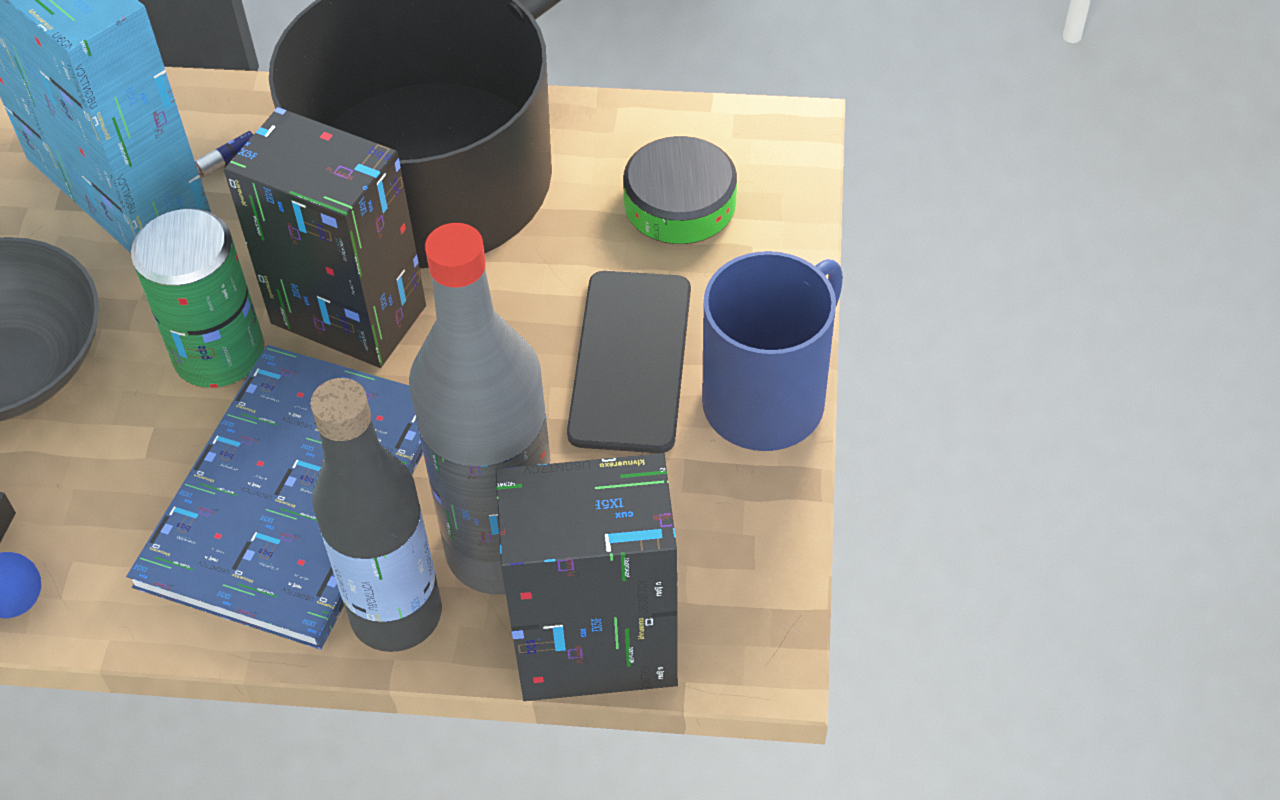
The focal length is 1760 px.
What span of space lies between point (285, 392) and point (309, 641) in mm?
191

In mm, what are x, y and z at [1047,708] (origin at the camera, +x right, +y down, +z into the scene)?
(472, 358, 2036)

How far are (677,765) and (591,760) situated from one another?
0.099 m

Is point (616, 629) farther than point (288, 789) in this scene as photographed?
No

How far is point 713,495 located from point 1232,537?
1205 mm

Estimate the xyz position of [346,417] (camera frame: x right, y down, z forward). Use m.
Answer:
(-0.157, 0.009, 0.938)

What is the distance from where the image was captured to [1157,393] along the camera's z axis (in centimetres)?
229.6

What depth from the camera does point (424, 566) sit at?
1066 mm

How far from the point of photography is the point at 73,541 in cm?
116.7

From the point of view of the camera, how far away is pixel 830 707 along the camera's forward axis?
2042 millimetres

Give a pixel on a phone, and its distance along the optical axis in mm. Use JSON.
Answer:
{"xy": [630, 362], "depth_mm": 1235}

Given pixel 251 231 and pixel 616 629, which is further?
pixel 251 231

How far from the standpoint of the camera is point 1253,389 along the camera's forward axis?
2.297 metres

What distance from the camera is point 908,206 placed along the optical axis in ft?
8.188

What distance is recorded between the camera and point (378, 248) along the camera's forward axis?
46.20 inches

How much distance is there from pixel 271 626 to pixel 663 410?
30.0cm

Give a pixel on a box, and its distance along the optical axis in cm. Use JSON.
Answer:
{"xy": [590, 575], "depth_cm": 97.5}

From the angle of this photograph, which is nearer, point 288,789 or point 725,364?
point 725,364

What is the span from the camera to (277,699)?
1118 mm
